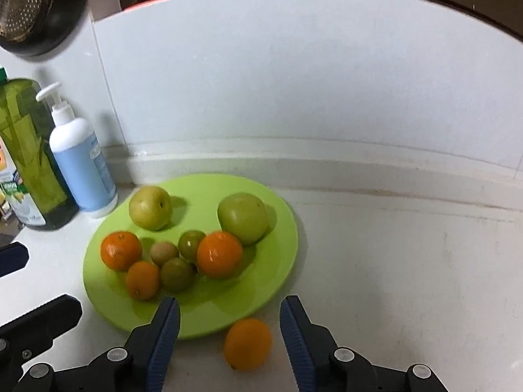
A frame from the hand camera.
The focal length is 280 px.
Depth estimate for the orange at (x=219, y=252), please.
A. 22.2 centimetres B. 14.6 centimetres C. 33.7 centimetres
A
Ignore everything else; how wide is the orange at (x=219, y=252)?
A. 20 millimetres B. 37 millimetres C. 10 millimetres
B
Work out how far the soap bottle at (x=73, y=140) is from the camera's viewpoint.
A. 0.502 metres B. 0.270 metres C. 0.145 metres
B
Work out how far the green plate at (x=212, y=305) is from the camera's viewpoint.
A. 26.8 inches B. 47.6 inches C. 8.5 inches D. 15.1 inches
C
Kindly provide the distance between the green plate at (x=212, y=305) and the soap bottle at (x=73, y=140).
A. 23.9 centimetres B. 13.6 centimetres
A
